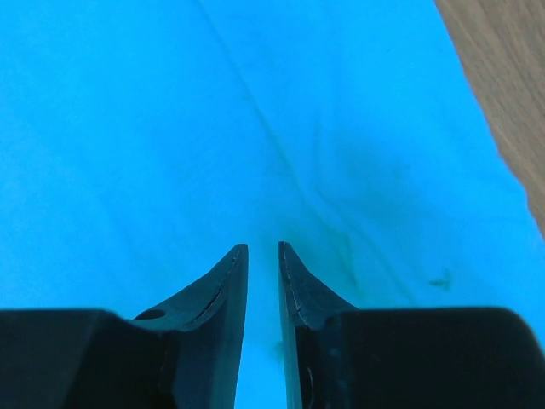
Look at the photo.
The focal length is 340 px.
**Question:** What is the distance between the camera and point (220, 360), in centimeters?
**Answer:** roughly 9.3 cm

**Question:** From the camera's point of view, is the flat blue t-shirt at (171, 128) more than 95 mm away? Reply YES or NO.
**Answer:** YES

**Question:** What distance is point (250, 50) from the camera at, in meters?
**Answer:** roughly 0.157 m

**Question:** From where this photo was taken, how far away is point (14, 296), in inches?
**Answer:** roughly 8.2 in

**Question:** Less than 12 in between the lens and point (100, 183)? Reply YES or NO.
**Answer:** YES

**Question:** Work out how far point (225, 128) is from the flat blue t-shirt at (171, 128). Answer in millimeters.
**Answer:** roughly 28 mm

